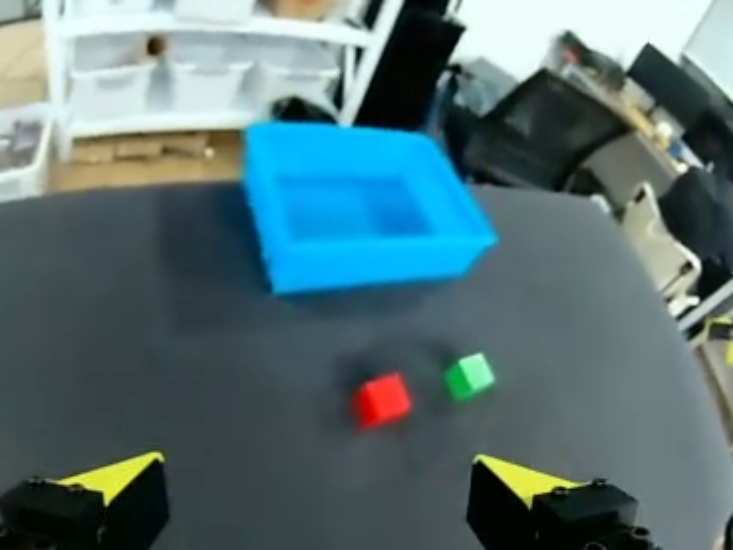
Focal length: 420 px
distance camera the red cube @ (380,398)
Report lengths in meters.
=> 0.311 m
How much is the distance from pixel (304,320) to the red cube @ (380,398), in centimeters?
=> 9.8 cm
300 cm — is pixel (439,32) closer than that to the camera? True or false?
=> true
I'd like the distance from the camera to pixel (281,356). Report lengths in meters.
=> 0.332 m
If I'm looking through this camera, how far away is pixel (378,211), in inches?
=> 19.0 in
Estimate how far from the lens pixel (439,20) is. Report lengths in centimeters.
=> 148.3 cm
